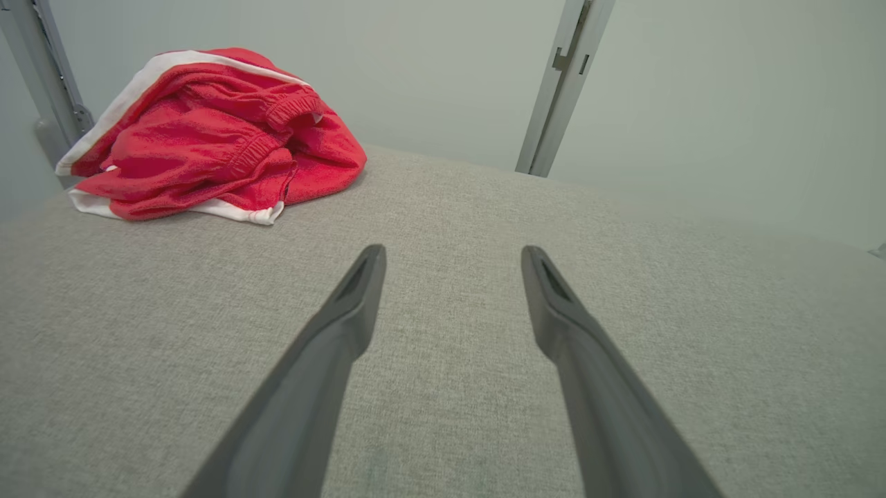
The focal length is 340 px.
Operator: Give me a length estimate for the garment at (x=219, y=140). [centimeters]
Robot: Approx. 23.8 centimeters.
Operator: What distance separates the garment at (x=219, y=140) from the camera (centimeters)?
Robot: Approx. 26.4 centimeters.
